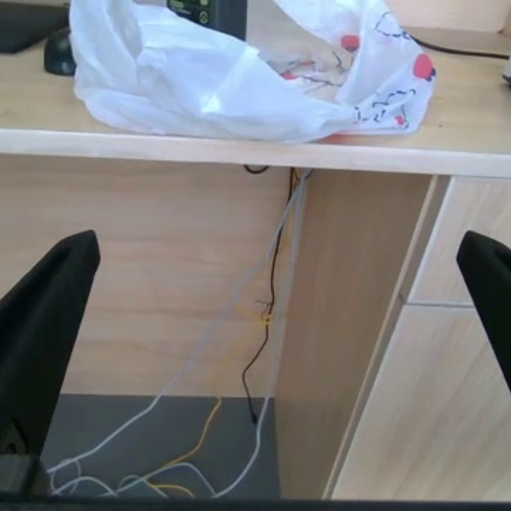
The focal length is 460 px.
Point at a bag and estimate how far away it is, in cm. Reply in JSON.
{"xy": [173, 78], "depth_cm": 23.5}
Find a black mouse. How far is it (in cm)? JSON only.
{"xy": [60, 66], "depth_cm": 41.8}
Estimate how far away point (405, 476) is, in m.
0.600
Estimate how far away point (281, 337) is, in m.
1.054
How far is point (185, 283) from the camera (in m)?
0.991
